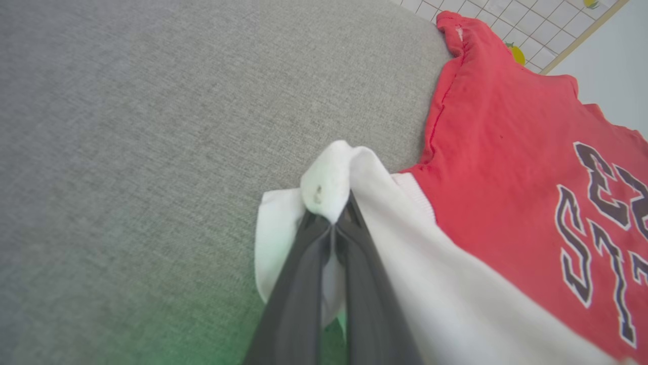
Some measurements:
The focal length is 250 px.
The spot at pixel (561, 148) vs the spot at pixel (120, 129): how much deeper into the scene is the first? The spot at pixel (561, 148) is farther by 7.5 centimetres.
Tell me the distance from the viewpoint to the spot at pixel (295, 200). 10.1 centimetres, roughly.
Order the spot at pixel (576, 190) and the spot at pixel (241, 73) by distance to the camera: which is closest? the spot at pixel (241, 73)
